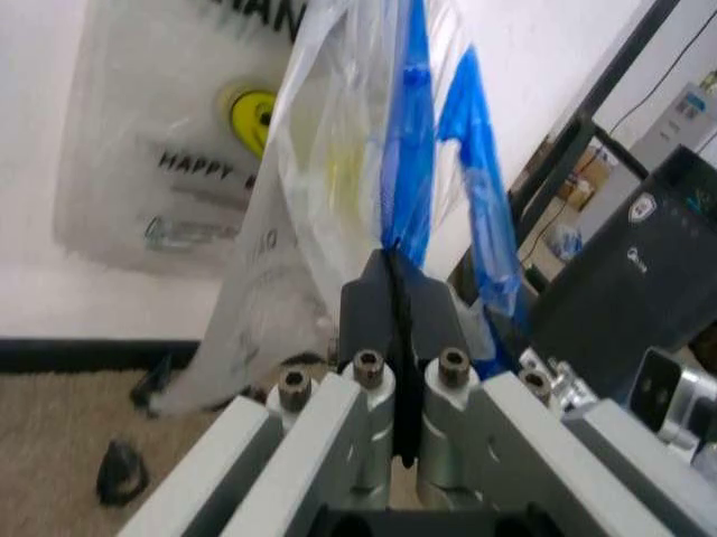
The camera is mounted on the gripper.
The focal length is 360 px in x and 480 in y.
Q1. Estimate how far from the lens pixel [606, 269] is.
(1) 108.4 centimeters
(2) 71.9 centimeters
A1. (2) 71.9 centimeters

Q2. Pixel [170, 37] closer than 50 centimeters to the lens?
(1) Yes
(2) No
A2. (1) Yes

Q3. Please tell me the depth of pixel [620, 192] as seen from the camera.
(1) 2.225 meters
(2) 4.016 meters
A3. (1) 2.225 meters

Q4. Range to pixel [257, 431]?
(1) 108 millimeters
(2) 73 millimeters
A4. (2) 73 millimeters

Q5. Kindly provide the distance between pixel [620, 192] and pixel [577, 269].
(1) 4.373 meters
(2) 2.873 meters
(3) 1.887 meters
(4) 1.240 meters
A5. (3) 1.887 meters

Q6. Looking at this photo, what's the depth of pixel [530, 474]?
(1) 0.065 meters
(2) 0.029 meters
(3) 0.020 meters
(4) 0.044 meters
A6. (1) 0.065 meters

